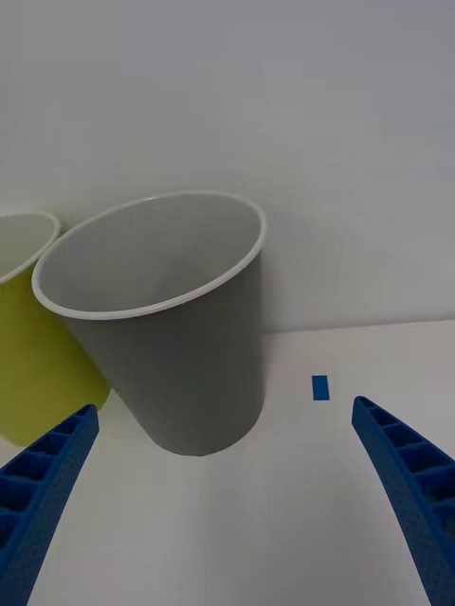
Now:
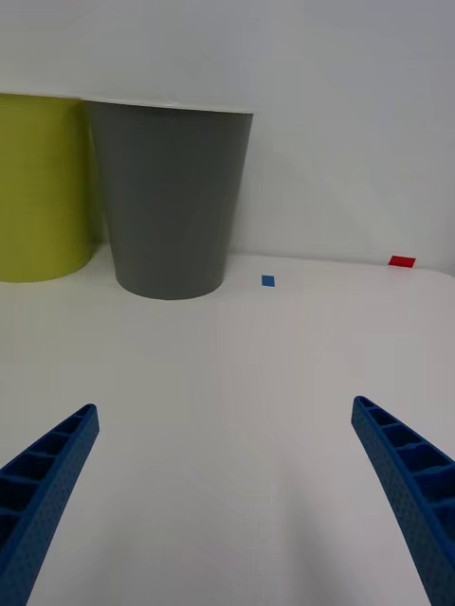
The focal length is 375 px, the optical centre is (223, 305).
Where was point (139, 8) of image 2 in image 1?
[88, 100]
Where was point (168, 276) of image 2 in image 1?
[195, 436]
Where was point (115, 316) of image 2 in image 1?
[144, 499]
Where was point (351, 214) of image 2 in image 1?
[419, 270]
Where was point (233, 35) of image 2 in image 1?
[217, 100]
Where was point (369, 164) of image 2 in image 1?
[439, 212]
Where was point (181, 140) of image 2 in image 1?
[165, 336]
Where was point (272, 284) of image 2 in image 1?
[325, 395]
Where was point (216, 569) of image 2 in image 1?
out of view
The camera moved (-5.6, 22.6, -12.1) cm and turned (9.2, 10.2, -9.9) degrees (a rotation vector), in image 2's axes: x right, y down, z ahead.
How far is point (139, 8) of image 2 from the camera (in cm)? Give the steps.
Same point in image 1: (88, 100)
Lens distortion: too large to triangulate
Depth by eye ≈ 48.9 cm
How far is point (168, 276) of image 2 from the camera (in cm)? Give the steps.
Same point in image 1: (195, 436)
Lens distortion: small
With the camera's turn undone = (195, 436) rotated by (-9.2, -10.2, 9.9) degrees = (91, 501)
Shift in y = 501 - 276 = 225 px
Pixels from centre = 501 - 305 = 196 px
Depth = (focal length * move down - pixels from centre * move ahead) / shift = (375 * 22.6 - 196 * (-12.1)) / 225 = (8475 - (-2371.6)) / 225 = 10846.6 / 225 = 48.2 cm
